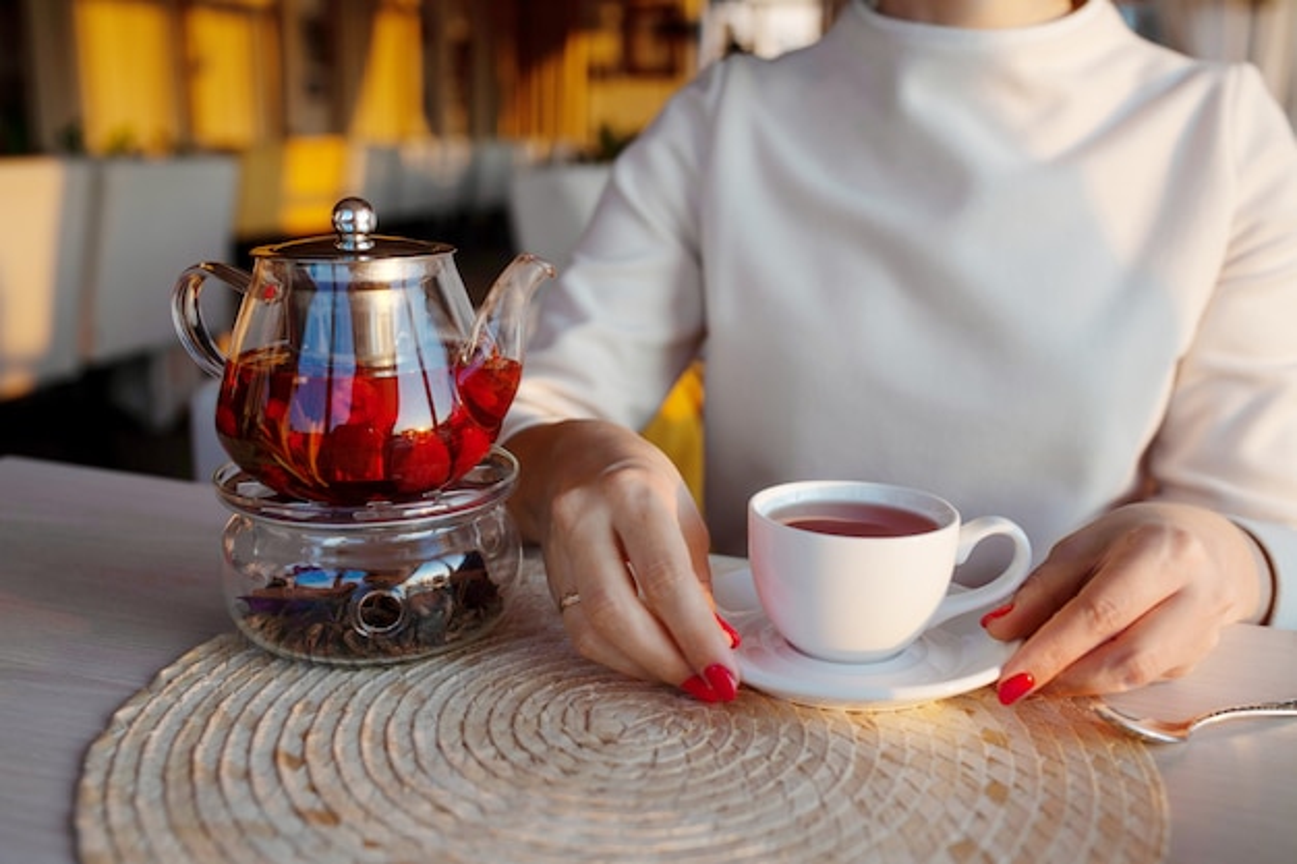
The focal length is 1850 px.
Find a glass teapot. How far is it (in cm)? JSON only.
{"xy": [359, 361], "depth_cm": 77.3}
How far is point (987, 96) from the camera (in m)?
1.07
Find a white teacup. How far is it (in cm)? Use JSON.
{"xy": [867, 566], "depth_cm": 75.2}
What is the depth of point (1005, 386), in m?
1.05
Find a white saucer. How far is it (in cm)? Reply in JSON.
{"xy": [858, 682], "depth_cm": 77.0}
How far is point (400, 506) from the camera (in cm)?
79.5
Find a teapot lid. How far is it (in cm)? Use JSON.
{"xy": [353, 239], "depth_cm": 79.6}
